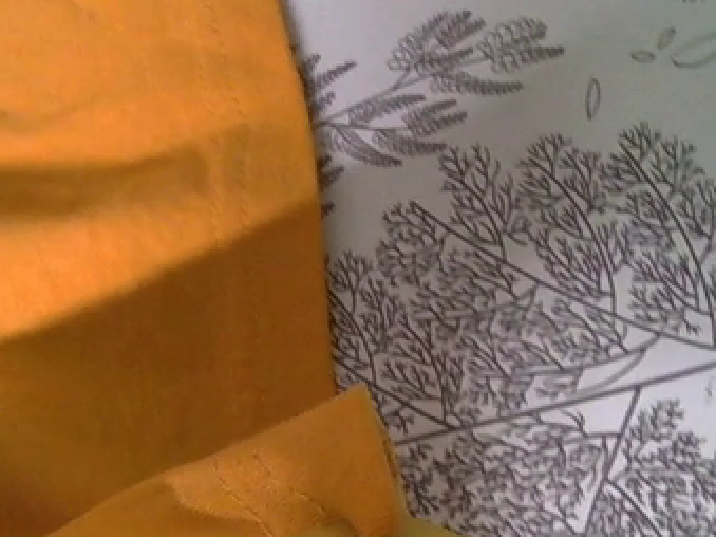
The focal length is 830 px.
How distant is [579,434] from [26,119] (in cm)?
13.7

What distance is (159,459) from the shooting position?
166 millimetres

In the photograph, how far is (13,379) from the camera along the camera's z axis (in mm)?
172

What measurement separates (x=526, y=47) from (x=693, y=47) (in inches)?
1.20

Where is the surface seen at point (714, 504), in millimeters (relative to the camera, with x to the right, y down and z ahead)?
(62, 41, 143)

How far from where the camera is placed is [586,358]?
152mm

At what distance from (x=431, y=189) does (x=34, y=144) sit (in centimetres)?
9.1

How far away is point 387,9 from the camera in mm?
168

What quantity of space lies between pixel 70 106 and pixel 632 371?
131mm

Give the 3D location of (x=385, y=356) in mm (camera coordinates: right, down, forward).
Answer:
(5, 17, 163)

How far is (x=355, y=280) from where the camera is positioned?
0.544 ft

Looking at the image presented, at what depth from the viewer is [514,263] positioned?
0.514ft

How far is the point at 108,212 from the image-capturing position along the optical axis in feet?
0.564

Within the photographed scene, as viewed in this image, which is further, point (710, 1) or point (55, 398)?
point (55, 398)

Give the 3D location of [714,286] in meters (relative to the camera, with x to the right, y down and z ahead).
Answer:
(0.063, 0.003, 0.146)

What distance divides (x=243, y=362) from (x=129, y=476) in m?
0.033

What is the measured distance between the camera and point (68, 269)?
0.172 m

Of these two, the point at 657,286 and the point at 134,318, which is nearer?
the point at 657,286

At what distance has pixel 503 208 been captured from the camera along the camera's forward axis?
15.8cm

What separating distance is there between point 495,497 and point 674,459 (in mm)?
33
